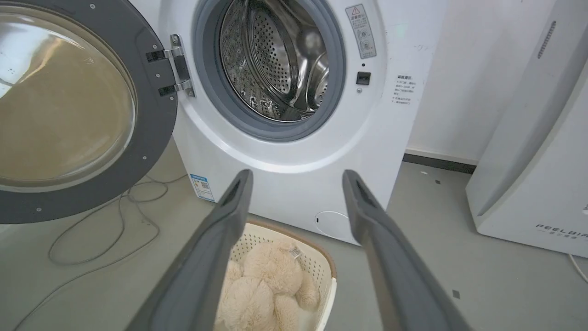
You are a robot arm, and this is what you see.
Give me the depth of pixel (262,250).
roughly 20.3 in
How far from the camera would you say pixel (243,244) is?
roughly 22.2 in
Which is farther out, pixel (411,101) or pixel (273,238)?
pixel (273,238)
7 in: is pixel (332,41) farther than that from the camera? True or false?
true
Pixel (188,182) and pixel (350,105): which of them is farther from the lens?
pixel (188,182)
